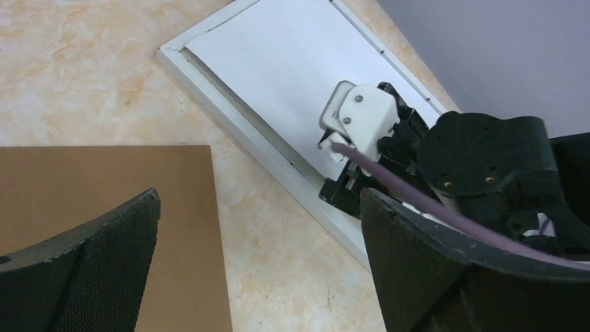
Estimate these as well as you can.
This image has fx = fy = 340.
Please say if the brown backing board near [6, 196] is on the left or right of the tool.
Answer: left
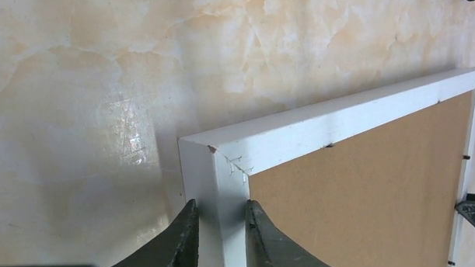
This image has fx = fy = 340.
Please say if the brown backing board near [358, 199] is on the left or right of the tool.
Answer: right
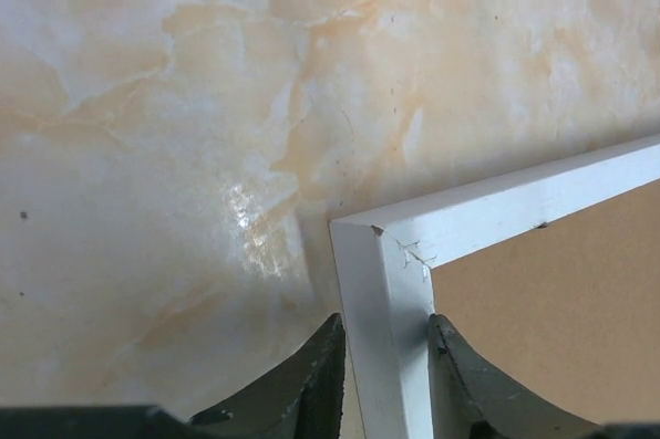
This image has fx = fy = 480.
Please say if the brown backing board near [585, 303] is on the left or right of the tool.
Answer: right
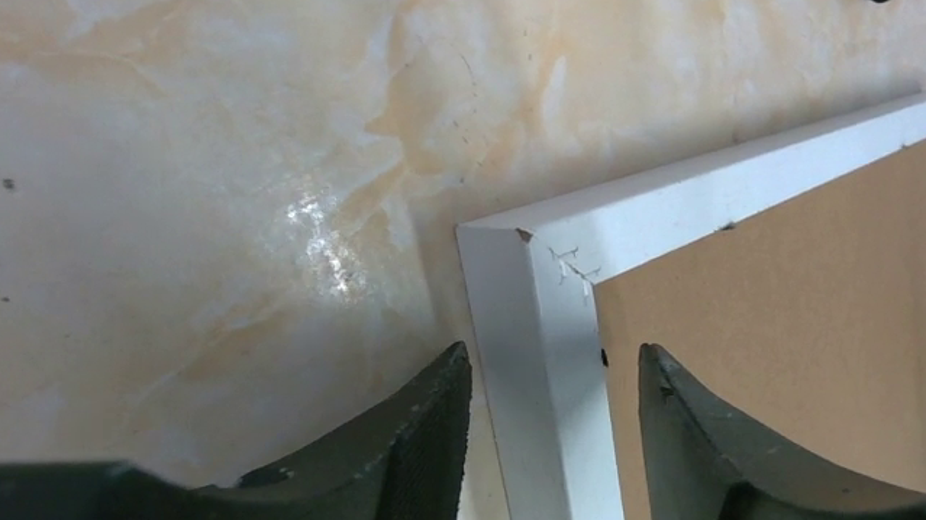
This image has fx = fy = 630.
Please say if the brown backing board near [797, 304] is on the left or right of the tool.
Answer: right
